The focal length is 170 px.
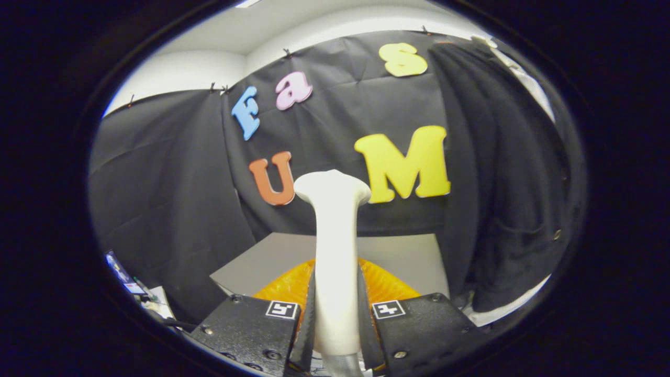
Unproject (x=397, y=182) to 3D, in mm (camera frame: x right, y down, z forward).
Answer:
(228, -39, 646)

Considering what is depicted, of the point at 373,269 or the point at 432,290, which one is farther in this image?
the point at 432,290

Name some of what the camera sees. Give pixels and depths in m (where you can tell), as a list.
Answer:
- white garment steamer (335,251)
- grey table (403,253): 0.347 m
- dark garment (502,173)

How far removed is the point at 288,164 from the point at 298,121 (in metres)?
0.235

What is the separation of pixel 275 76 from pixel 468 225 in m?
1.028

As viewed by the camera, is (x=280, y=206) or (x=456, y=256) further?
(x=280, y=206)

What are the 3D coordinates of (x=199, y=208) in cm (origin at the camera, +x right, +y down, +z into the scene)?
(-76.8, 11.1, 67.6)

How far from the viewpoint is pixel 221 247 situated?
0.746m

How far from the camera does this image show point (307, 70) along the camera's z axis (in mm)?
583

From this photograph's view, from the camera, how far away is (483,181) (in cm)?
16.3

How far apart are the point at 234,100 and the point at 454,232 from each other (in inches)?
49.49

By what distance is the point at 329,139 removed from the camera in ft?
2.185

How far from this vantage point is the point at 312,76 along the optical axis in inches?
23.24

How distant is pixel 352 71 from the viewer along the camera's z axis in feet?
1.778

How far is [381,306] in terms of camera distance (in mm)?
62

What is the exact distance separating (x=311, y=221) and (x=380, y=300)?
76.8 centimetres

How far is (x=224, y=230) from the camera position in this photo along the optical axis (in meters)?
0.795

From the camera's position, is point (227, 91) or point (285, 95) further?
point (227, 91)
